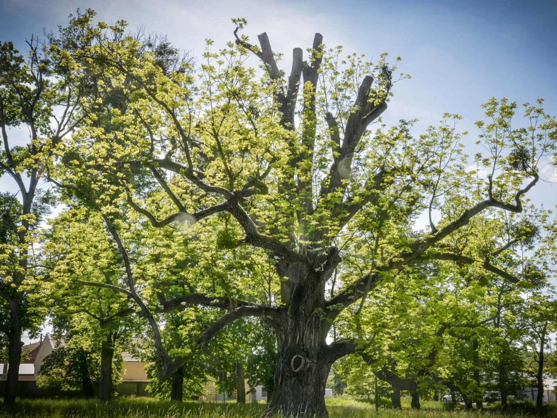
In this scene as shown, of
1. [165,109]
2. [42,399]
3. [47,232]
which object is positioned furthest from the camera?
[42,399]

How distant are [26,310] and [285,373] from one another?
547 inches

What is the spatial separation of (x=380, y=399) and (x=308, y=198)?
83.3ft

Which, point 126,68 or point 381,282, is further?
point 381,282

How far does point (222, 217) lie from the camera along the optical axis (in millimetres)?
12288

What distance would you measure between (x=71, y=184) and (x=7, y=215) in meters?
10.2

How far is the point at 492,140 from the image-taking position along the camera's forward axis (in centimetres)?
1205

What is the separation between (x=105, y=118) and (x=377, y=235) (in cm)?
1154

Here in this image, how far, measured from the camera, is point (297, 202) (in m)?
11.5

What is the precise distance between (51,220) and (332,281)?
378 inches

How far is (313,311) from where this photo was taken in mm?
12251

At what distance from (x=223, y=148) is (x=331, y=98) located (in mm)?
4135

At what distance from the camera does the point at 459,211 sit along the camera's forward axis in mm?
13467

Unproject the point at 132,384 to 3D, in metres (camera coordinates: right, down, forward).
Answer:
(-14.60, 17.60, 39.85)

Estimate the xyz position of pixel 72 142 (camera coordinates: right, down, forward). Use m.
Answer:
(-5.66, -1.84, 10.98)

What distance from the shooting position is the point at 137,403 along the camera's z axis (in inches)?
804

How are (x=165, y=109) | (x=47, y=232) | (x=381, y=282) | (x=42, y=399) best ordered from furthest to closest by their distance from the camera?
(x=42, y=399)
(x=47, y=232)
(x=381, y=282)
(x=165, y=109)

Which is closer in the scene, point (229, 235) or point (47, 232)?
point (229, 235)

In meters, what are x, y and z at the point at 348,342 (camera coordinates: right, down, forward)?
(2.22, 4.23, 12.39)

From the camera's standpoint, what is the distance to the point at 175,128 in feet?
34.9

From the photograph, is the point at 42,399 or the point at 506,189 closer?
the point at 506,189

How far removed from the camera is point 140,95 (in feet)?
31.0

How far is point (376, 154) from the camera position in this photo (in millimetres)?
12115
